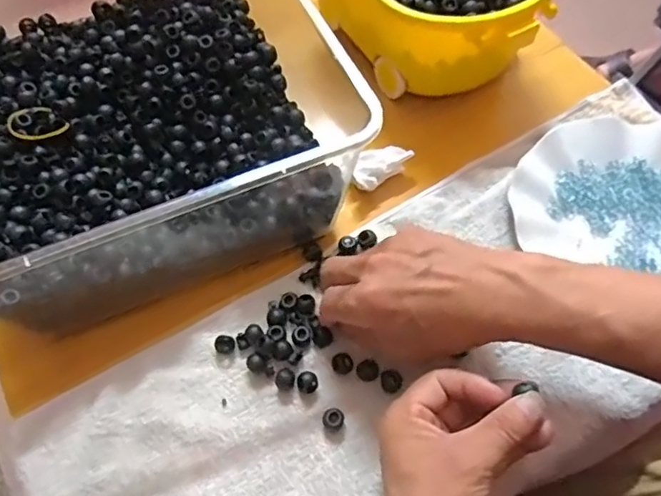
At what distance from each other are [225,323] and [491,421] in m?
0.202

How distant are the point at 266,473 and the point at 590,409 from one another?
0.230 metres

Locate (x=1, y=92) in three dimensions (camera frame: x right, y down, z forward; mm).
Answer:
(-273, -128, 444)

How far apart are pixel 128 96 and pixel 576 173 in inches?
14.88

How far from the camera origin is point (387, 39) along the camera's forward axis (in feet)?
1.628

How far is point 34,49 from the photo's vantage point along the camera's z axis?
46.4 centimetres

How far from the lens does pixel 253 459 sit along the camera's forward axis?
0.384 metres

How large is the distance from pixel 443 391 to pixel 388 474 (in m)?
0.062

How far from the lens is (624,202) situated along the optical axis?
477 millimetres

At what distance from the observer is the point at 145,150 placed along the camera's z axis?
1.514 ft

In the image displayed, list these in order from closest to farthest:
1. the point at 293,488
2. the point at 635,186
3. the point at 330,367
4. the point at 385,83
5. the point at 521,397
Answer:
the point at 521,397
the point at 293,488
the point at 330,367
the point at 635,186
the point at 385,83

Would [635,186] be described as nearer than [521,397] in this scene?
No

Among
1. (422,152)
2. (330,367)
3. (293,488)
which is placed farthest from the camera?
(422,152)

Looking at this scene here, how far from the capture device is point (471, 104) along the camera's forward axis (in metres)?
0.604

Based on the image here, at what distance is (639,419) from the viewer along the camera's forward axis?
1.327 feet

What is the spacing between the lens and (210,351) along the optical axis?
41.7 centimetres

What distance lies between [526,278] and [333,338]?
0.145m

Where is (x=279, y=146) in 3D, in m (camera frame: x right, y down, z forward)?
(-0.042, -0.080, 0.443)

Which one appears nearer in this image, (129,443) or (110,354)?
(129,443)

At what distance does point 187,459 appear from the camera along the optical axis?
379 millimetres

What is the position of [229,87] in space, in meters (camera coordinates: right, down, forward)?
(-0.089, -0.137, 0.482)

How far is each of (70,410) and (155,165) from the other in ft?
0.669
